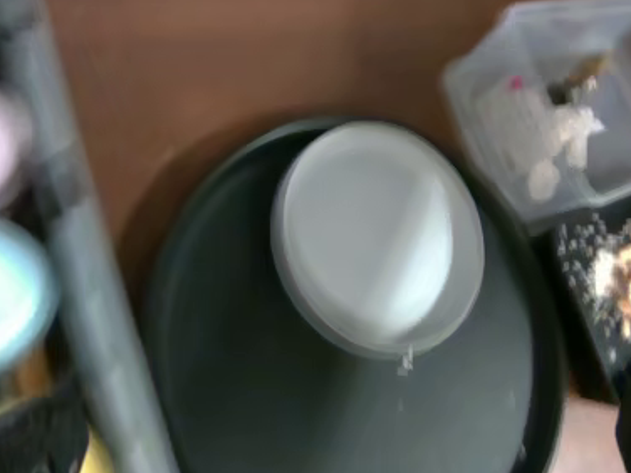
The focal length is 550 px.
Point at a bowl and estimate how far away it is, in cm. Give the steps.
Pixel: (378, 242)
Endpoints: (295, 159), (461, 325)
Apparent size = √((461 - 295)² + (325 - 159)²) = 235 px
Physical size ≈ 18.9 cm
Distance from the camera = focal length × physical size / apparent size = 550 × 18.9 / 235 = 44.2 cm
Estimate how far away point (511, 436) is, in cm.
45.9
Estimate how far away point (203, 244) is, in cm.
38.6
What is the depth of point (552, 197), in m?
0.472
